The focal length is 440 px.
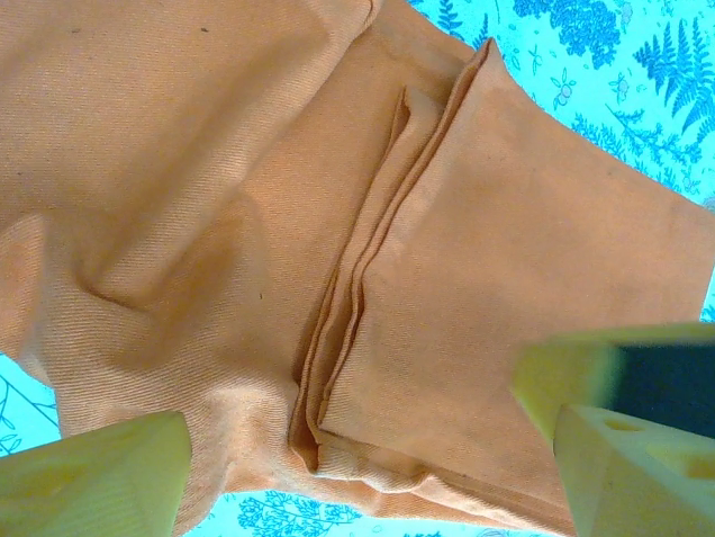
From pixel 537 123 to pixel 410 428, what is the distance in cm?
22.0

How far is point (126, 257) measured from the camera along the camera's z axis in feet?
0.56

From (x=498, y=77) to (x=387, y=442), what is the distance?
231 millimetres

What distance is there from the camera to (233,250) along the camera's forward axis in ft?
0.67

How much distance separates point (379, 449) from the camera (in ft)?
0.75

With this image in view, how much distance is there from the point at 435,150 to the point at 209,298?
15.4cm

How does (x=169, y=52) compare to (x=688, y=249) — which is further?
(x=688, y=249)

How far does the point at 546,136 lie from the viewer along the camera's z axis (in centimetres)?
30.4

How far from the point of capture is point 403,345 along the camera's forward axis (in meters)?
0.25

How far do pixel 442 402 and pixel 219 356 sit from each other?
14.4cm

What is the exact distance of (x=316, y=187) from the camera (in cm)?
24.3

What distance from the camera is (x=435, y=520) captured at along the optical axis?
27.4 centimetres

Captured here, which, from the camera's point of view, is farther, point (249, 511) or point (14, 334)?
point (249, 511)

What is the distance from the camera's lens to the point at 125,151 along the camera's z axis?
207 mm

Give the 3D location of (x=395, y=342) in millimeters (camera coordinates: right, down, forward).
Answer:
(21, 42, 246)

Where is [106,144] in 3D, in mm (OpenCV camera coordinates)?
(-117, -58, 204)

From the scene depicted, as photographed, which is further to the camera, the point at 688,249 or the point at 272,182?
the point at 688,249

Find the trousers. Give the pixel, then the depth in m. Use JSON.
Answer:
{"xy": [223, 223], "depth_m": 0.208}
